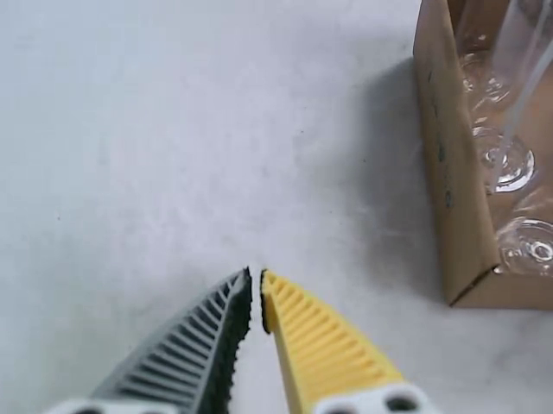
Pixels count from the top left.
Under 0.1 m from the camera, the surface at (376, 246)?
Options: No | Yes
No
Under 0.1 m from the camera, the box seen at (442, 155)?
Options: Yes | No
No
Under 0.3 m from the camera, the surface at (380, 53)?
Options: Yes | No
Yes
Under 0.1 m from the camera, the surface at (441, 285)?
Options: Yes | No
No
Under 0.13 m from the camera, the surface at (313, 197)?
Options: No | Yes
No
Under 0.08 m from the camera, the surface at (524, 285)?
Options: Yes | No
No
